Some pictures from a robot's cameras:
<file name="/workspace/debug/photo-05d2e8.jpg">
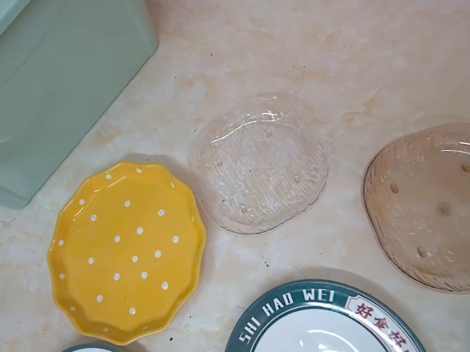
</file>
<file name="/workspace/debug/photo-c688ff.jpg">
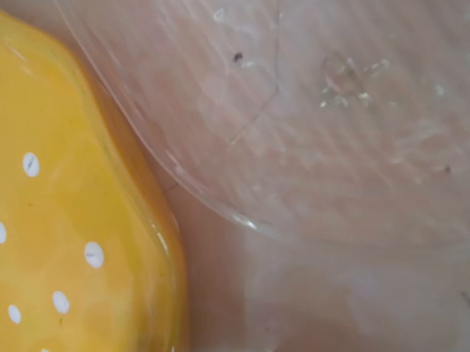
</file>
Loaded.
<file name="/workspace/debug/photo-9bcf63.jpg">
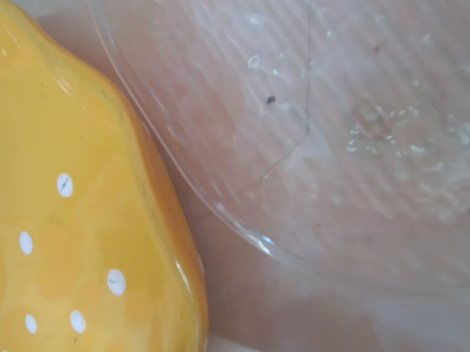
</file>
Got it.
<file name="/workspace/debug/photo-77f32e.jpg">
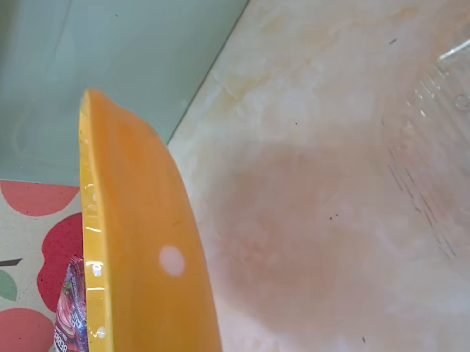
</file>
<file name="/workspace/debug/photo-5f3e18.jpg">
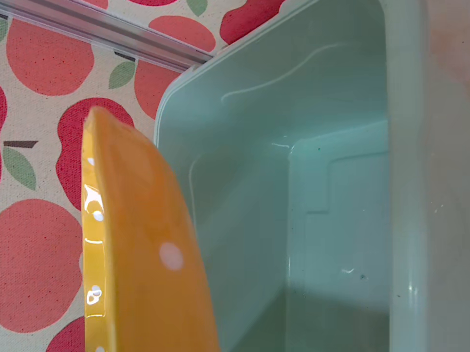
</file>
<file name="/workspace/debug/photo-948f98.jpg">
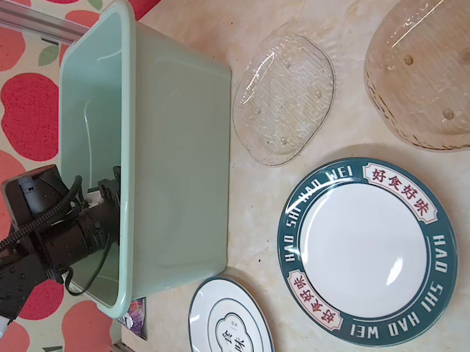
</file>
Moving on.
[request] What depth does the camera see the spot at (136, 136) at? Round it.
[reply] Somewhere near 15 inches.
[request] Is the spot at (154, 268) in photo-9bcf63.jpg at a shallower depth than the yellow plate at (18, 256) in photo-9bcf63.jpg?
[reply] yes
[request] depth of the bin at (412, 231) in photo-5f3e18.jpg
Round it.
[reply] Maybe 6 inches.
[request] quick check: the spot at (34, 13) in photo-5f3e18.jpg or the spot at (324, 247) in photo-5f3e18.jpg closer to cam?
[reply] Going with the spot at (324, 247) in photo-5f3e18.jpg.
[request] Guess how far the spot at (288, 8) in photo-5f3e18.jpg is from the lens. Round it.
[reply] The spot at (288, 8) in photo-5f3e18.jpg sits about 9 inches away.
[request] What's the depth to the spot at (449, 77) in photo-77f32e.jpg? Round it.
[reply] Close to 7 inches.
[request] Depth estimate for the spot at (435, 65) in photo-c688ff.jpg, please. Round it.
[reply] Its depth is about 3 inches.
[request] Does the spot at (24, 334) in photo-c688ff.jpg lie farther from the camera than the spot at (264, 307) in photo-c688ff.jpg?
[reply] yes
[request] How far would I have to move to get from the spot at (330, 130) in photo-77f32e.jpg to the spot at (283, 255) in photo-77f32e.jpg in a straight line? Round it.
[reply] Approximately 3 inches.
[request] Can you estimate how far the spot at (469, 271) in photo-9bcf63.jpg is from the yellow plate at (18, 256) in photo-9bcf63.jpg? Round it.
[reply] They're about 6 inches apart.
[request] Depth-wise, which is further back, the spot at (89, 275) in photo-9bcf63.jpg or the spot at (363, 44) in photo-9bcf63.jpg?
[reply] The spot at (89, 275) in photo-9bcf63.jpg is the farther one.
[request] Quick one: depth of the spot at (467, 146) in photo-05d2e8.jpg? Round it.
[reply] Around 14 inches.
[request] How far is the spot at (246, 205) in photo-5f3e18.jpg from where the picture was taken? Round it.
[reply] It's 16 inches away.
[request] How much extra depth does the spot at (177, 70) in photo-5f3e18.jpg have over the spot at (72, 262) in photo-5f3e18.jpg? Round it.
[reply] My estimate is 6 inches.
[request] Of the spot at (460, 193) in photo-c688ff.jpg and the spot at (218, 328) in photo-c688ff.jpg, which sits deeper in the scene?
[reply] The spot at (218, 328) in photo-c688ff.jpg is the farther one.
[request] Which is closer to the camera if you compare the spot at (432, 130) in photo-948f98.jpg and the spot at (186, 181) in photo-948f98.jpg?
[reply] That would be the spot at (432, 130) in photo-948f98.jpg.
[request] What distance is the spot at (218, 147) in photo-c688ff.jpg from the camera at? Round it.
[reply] About 4 inches from the camera.
